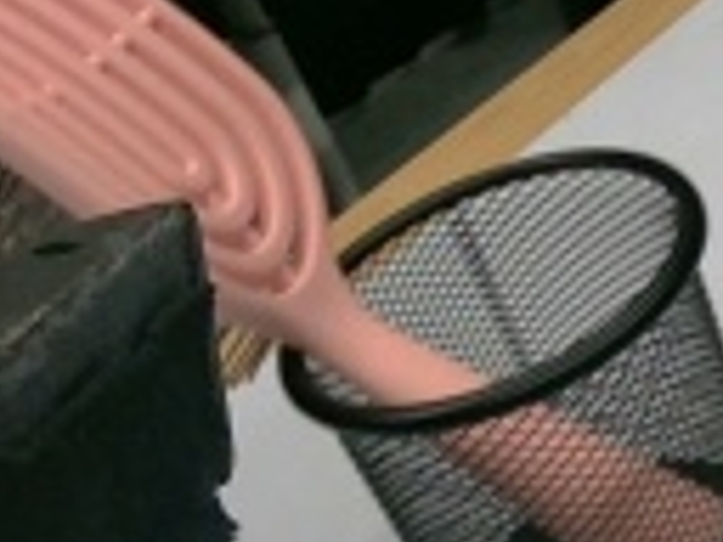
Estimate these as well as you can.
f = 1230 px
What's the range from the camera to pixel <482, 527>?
23.8 cm

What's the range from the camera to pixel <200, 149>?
25.8 cm

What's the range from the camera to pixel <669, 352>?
22.5 cm

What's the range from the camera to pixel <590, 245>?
28.2 cm

